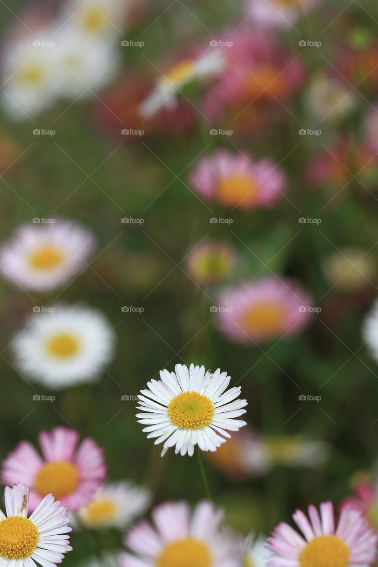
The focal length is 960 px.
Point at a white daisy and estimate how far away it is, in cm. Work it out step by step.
Pixel: (190, 409)
Opposite edges: (136, 415), (246, 404)
Size in the image = √((246 − 136)² + (415 − 404)²) = 111 px
Real size ≈ 1.8 cm
Distance = focal length × real size ÷ size in the image = 960 × 1.8 ÷ 111 = 15.6 cm
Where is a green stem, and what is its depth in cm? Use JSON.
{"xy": [202, 473], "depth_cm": 15.7}
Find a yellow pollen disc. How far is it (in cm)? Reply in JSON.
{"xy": [190, 410], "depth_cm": 15.9}
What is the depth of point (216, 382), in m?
0.160
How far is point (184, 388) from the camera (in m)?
0.161
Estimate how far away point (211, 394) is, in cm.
16.1
